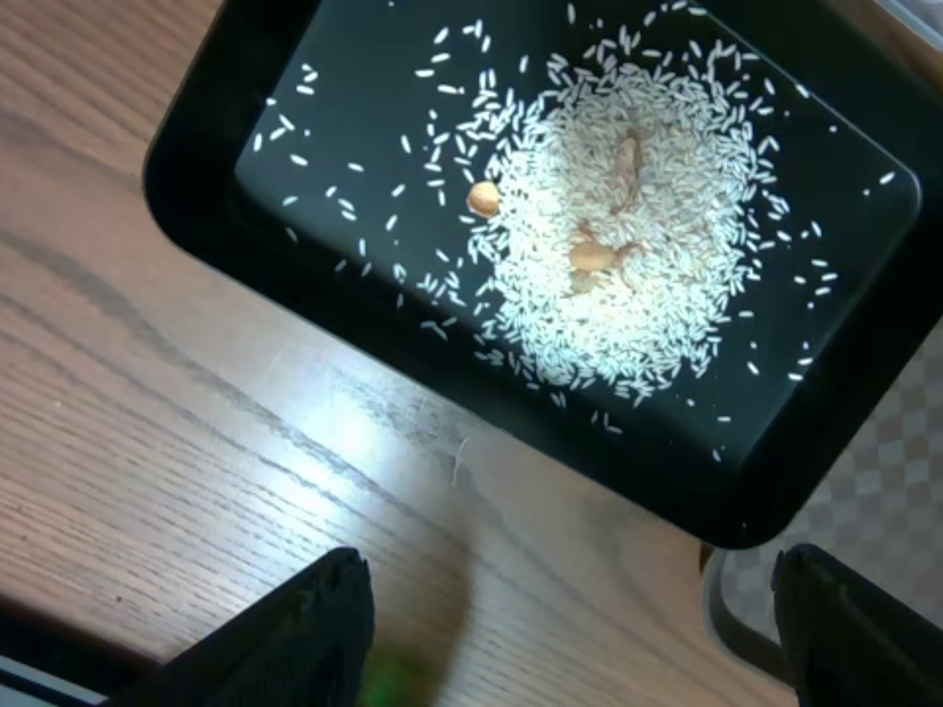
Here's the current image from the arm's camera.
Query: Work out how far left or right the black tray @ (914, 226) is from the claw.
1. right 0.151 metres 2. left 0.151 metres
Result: 1
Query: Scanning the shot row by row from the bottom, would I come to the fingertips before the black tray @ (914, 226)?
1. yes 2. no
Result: 1
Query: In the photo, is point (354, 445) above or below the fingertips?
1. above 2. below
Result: 1
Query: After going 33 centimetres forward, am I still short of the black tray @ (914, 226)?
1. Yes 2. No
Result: 2
